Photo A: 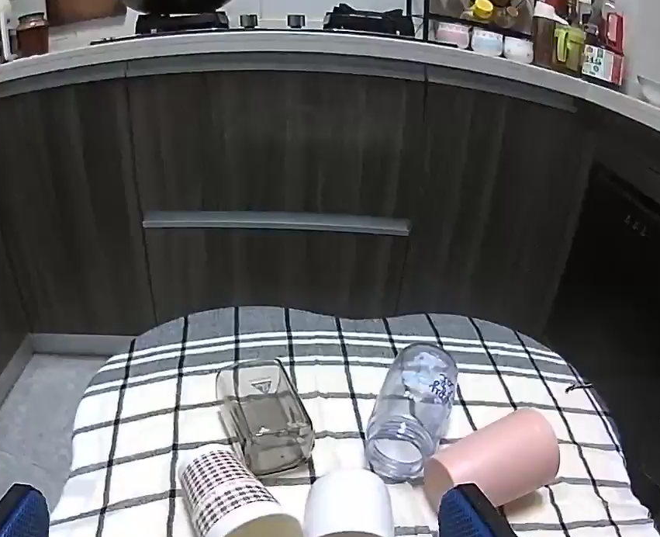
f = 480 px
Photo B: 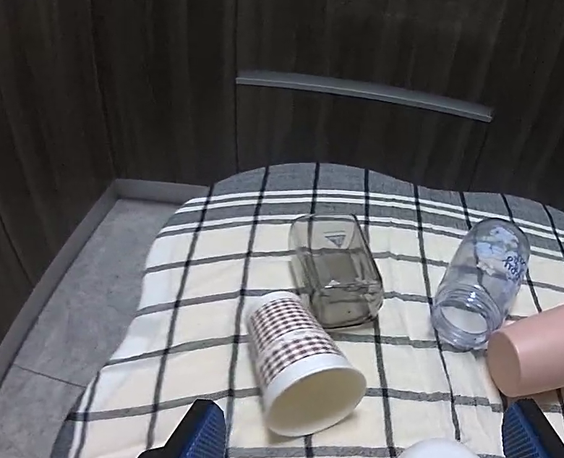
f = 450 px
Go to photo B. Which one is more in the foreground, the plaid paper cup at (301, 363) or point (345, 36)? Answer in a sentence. Pretty sure it's the plaid paper cup at (301, 363).
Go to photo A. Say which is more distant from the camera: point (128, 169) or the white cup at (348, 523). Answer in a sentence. Point (128, 169) is the more distant one.
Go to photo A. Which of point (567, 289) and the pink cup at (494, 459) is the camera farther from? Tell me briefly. point (567, 289)
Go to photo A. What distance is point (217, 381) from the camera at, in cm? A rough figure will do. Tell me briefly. Roughly 48 centimetres.
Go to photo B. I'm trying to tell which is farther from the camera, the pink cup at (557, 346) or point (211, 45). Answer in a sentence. Point (211, 45) is deeper.
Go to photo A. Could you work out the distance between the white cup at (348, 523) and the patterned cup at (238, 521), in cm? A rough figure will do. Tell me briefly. Estimated: 7 centimetres.
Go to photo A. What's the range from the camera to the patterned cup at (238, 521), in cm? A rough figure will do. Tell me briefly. Around 27 centimetres.
